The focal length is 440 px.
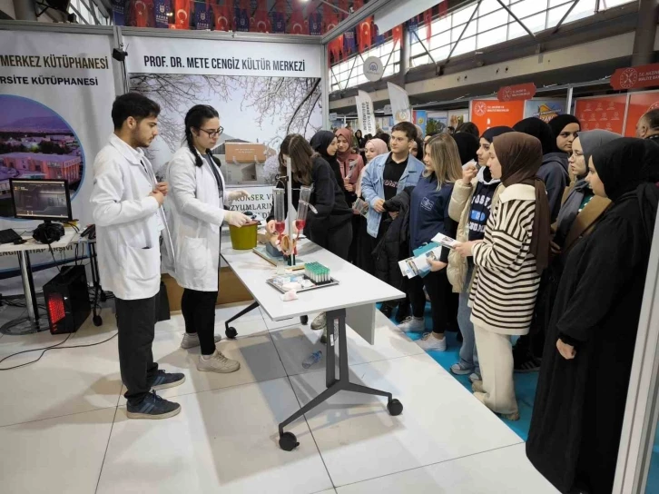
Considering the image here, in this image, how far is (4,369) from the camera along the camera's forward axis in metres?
2.82

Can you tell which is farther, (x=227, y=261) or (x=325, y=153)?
(x=325, y=153)

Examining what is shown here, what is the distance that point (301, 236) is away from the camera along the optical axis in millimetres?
2945

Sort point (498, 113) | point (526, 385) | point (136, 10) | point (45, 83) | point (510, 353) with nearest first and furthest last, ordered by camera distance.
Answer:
point (510, 353)
point (526, 385)
point (45, 83)
point (498, 113)
point (136, 10)

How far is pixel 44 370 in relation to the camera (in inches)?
110

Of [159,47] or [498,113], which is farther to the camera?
[498,113]

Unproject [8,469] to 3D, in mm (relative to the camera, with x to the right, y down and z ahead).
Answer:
(-1439, 995, 1975)

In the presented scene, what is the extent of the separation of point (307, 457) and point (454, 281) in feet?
4.18

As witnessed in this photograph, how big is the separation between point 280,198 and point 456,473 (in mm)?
1553

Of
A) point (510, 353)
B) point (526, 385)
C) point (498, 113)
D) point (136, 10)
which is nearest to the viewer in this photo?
point (510, 353)

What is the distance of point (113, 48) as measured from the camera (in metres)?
3.58

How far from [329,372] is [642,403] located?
4.66 feet

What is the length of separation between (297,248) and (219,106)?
1.90m

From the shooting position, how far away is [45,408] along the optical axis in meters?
2.42

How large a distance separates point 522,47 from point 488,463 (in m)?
8.17

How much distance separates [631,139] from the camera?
5.06ft

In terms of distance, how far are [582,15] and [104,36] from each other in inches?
278

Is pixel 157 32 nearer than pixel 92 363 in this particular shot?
No

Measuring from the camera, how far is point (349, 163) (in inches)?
176

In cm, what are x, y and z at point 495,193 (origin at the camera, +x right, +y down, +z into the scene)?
(83, -27, 221)

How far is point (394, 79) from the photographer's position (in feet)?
39.5

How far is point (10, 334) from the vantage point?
3.28 m

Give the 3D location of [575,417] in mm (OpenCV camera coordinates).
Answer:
(908, 630, 1629)
